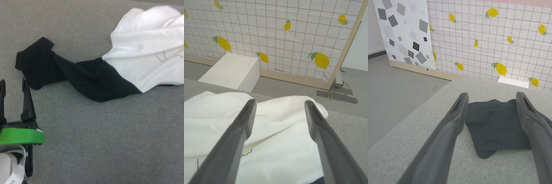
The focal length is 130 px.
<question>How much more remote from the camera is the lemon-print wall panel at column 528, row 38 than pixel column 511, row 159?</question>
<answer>513 millimetres</answer>
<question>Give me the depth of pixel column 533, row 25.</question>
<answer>665 millimetres</answer>
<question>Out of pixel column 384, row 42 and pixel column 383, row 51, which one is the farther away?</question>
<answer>pixel column 383, row 51</answer>
